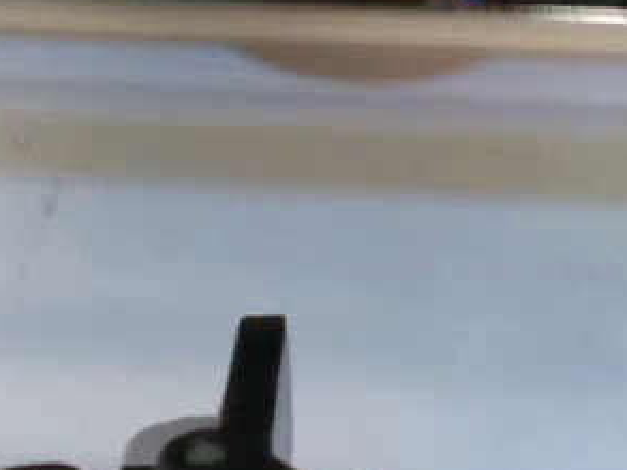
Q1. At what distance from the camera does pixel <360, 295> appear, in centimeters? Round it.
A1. 50 cm

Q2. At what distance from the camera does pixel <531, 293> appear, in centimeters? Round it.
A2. 50 cm

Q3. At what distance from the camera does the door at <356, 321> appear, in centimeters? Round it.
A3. 50 cm

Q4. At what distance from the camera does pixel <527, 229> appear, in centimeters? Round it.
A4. 50 cm

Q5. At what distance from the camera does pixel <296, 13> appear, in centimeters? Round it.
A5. 51 cm

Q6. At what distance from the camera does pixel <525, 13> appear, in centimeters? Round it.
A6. 50 cm

